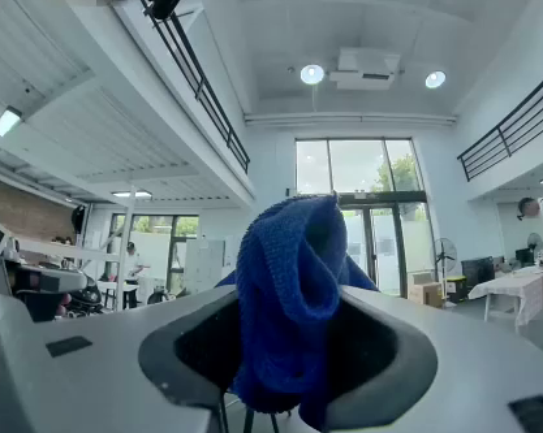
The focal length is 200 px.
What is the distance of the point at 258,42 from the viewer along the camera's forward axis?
339.8cm

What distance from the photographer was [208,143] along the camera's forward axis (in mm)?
2423

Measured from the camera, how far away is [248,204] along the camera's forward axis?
4.278m

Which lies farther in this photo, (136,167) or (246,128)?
(246,128)

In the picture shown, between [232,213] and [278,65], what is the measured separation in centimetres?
381.3

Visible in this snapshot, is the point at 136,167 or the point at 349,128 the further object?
the point at 349,128

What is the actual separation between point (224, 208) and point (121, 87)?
3.646 m

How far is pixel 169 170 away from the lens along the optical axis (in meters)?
2.936

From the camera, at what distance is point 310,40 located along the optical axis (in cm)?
330.4

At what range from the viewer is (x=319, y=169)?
15.809ft

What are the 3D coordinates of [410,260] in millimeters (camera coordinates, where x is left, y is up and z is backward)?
(-3298, -1150, -4080)

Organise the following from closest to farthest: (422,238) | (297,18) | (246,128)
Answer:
(297,18), (422,238), (246,128)

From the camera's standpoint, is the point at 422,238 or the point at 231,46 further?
the point at 422,238

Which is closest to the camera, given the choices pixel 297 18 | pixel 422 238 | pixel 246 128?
pixel 297 18

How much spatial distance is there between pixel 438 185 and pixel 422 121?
73.10 inches

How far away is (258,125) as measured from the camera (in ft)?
16.035

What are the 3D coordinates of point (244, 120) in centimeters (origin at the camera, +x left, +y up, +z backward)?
(75.1, 250.1, -477.9)

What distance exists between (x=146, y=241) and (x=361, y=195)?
581.4 cm

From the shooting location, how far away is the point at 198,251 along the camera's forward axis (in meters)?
4.161

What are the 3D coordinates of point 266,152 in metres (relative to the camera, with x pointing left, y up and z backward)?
(0.150, 1.641, -4.915)

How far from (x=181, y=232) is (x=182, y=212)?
0.521 meters

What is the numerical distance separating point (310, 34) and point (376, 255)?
17.295 feet

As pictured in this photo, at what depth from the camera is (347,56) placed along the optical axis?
3.143 meters
